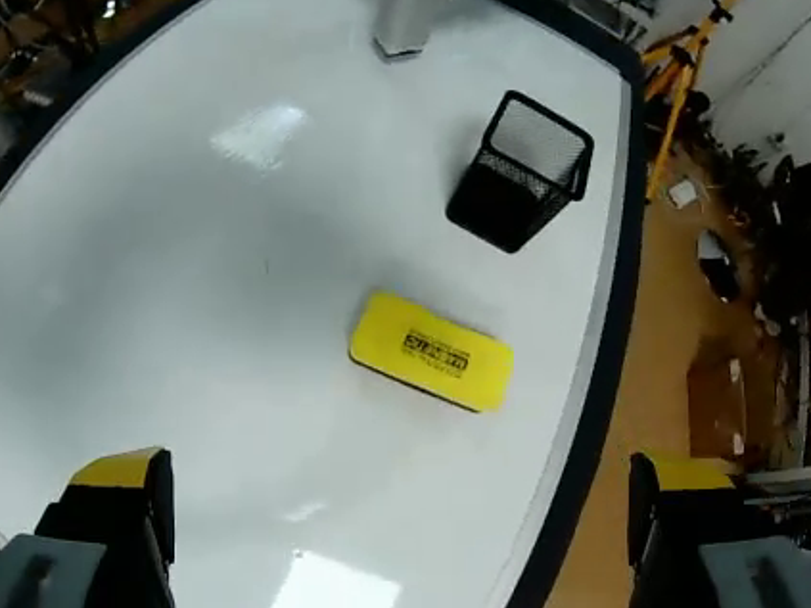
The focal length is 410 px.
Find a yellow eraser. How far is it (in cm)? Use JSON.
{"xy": [405, 342], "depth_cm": 26.4}
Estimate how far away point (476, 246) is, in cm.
33.3
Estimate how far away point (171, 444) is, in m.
0.23
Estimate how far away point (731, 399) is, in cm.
100.3
